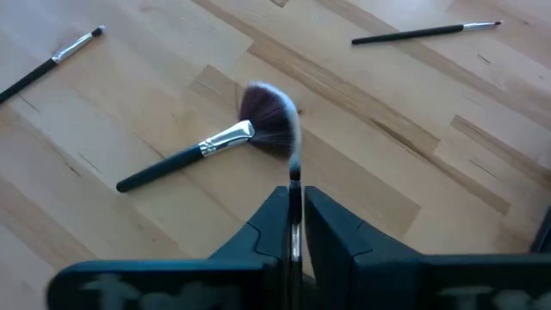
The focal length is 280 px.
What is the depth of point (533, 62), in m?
0.250
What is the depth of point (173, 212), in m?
0.222
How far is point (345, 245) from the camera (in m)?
0.064
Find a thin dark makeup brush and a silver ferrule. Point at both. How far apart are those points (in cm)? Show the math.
Thin dark makeup brush: pixel (60, 56), depth ≈ 25.5 cm
Silver ferrule: pixel (238, 133), depth ≈ 23.1 cm
Offset across the image ≈ 18.2 cm
Depth offset = 25.5 - 23.1 = 2.4 cm
Distance = sqrt(offset across the image^2 + depth offset^2) = sqrt(18.2^2 + 2.4^2) = 18.4 cm
